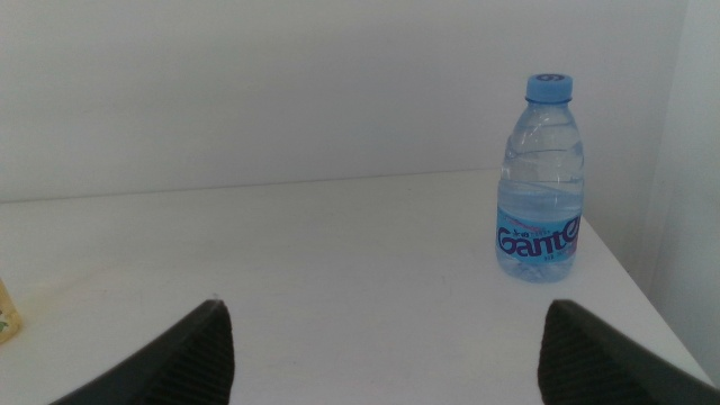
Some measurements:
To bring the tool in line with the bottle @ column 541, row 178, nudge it right.
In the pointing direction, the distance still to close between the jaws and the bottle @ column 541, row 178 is 0.263 m.
